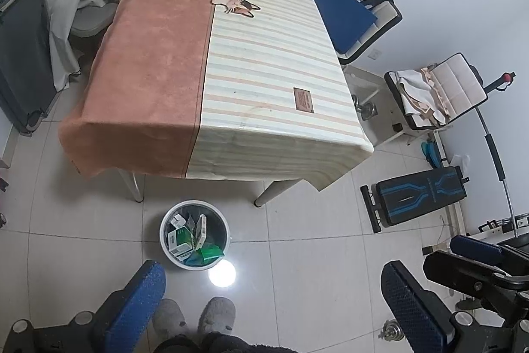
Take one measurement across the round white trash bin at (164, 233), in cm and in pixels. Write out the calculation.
Physical span ≈ 24.8 cm
Edge pixels: (194, 200), (194, 271)
Span in pixels = 271 − 200 = 71 px
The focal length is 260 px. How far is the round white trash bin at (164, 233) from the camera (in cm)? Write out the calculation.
Distance from the camera = focal length × physical span / span in pixels = 260 × 24.8 / 71 = 90.8 cm
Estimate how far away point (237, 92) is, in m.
0.565
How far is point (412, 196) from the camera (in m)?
1.553
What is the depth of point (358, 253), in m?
1.398
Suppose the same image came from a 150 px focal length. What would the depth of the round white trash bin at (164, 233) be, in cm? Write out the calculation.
Distance from the camera = focal length × physical span / span in pixels = 150 × 24.8 / 71 = 52.4 cm
